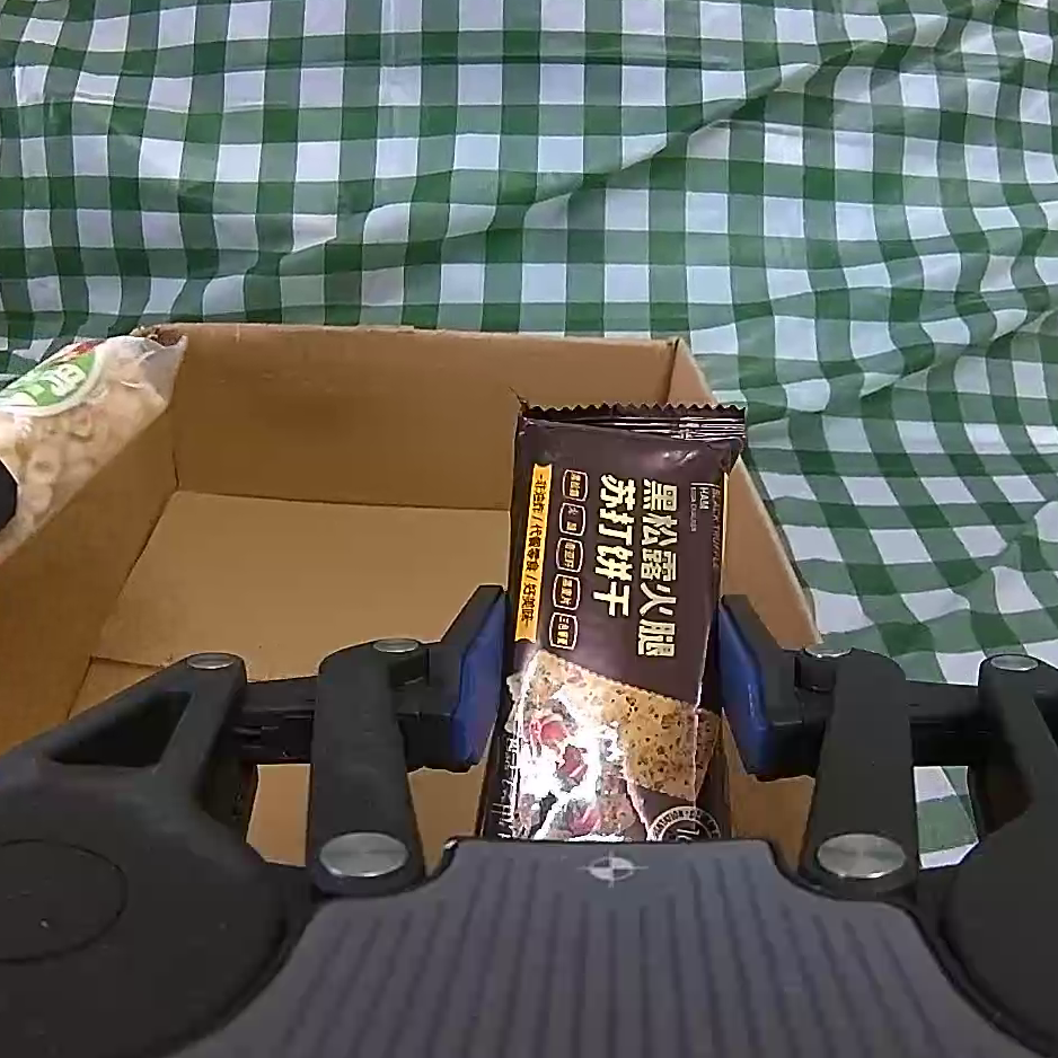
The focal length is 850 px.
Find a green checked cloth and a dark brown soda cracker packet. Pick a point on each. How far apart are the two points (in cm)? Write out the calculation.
Green checked cloth: at (1025, 238), depth ≈ 63.2 cm
Dark brown soda cracker packet: at (611, 728), depth ≈ 11.1 cm
Difference in the image plane ≈ 39.1 cm
Depth difference = 63.2 − 11.1 = 52.1 cm
Straight-line distance = √(difference in the image plane² + depth difference²) = √(39.1² + 52.1²) = 65.1 cm
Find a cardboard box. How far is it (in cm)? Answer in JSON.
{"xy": [317, 499], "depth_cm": 44.2}
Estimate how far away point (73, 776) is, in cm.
5.8
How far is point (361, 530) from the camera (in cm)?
42.7
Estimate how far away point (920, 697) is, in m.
0.09
